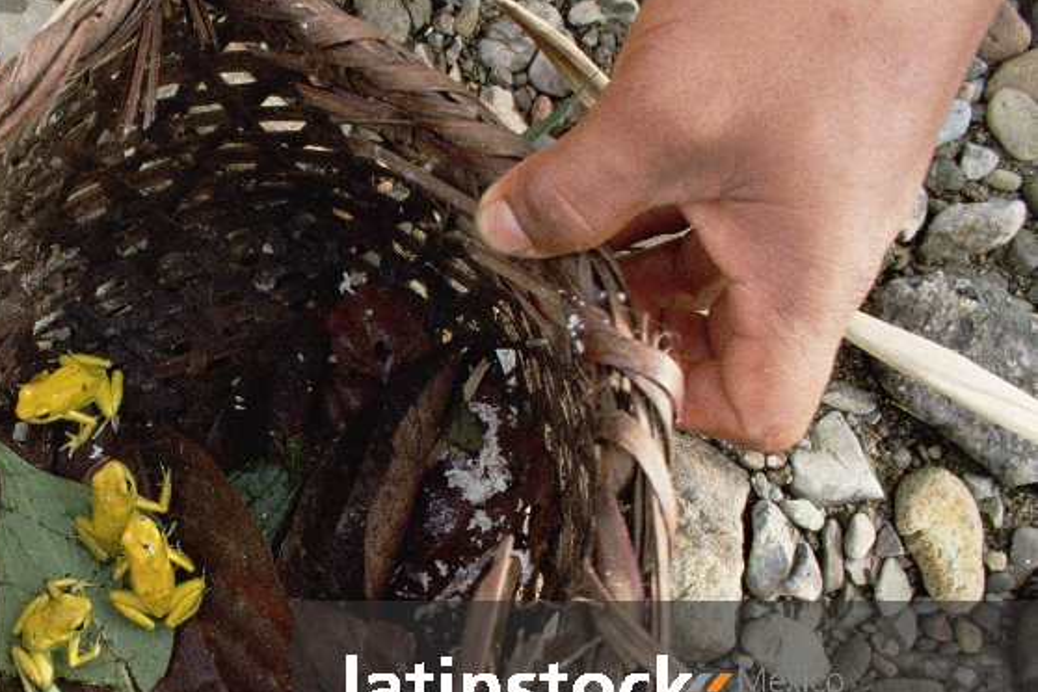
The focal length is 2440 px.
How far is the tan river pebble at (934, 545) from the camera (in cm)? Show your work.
Edges: (916, 471), (977, 601)
Physical size ≈ 4.7 cm
Size in the image = √((977 − 916)² + (601 − 471)²) = 144 px
Distance from the camera = focal length × physical size / size in the image = 2440 × 4.7 / 144 = 79.6 cm
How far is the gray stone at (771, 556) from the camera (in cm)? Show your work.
Edges: (775, 504), (765, 600)
Physical size ≈ 3.2 cm
Size in the image = √((775 − 765)² + (600 − 504)²) = 97 px
Distance from the camera = focal length × physical size / size in the image = 2440 × 3.2 / 97 = 80.5 cm
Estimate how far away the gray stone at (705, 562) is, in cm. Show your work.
Edges: (705, 441), (702, 663)
Physical size ≈ 7.2 cm
Size in the image = √((705 − 702)² + (663 − 441)²) = 222 px
Distance from the camera = focal length × physical size / size in the image = 2440 × 7.2 / 222 = 79.1 cm
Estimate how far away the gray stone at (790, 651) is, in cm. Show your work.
Edges: (742, 627), (829, 671)
Physical size ≈ 3.2 cm
Size in the image = √((829 − 742)² + (671 − 627)²) = 97 px
Distance from the camera = focal length × physical size / size in the image = 2440 × 3.2 / 97 = 80.5 cm
